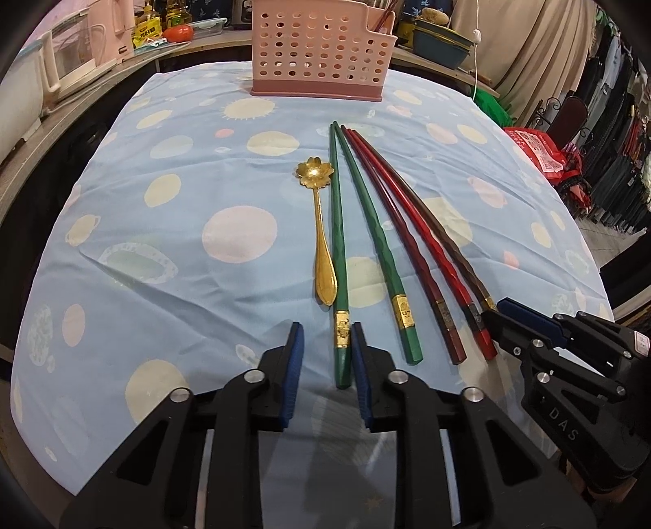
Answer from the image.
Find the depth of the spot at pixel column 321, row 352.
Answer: The camera is 12.0 cm from the spot at pixel column 321, row 352.
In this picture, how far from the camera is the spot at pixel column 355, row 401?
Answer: About 10.9 cm from the camera.
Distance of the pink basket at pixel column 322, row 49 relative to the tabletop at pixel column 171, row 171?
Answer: Estimated: 22.9 cm.
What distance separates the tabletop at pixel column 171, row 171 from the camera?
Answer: Maybe 17.6 cm.
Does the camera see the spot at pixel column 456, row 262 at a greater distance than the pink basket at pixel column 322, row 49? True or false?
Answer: False.
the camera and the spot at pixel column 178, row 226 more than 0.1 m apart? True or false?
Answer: True.
